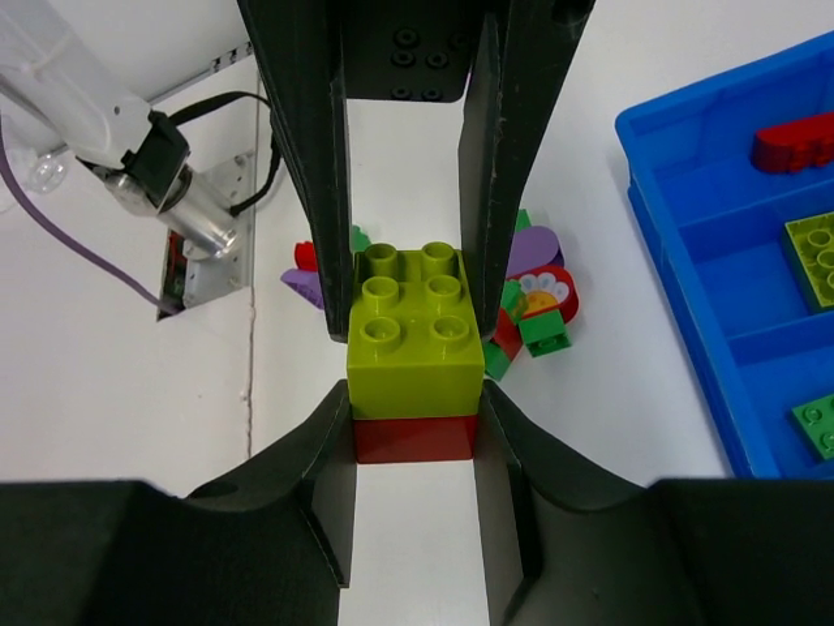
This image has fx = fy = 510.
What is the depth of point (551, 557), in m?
0.061
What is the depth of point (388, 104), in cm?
58.6
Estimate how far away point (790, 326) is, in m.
0.285
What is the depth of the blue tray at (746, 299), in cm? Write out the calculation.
Actual size ~ 24.6 cm
Edge pixels: (725, 73), (725, 447)
Size in pixels = 447 - 73 = 374 px
Depth = focal length * actual size / size in pixels = 510 * 24.6 / 374 = 33.5 cm
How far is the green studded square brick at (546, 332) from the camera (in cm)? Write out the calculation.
Actual size ~ 3.0 cm
Edge pixels: (524, 340), (564, 327)
Size in pixels = sqrt((564 - 524)**2 + (340 - 327)**2) = 42 px
Depth = focal length * actual size / size in pixels = 510 * 3.0 / 42 = 36.4 cm
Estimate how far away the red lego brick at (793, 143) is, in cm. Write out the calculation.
Actual size ~ 3.5 cm
Edge pixels: (789, 123), (800, 170)
Size in pixels = sqrt((800 - 789)**2 + (170 - 123)**2) = 48 px
Depth = focal length * actual size / size in pixels = 510 * 3.5 / 48 = 37.2 cm
